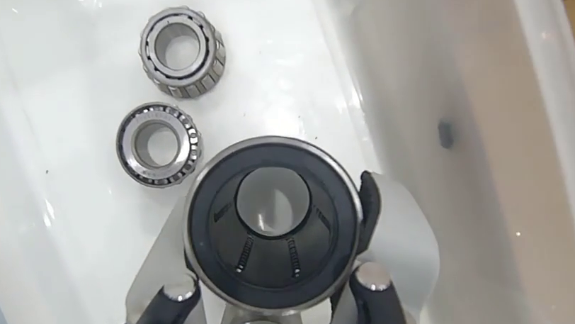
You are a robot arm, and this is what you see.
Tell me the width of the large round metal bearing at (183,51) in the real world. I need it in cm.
approximately 4 cm
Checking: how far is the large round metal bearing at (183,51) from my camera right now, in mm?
approximately 152 mm
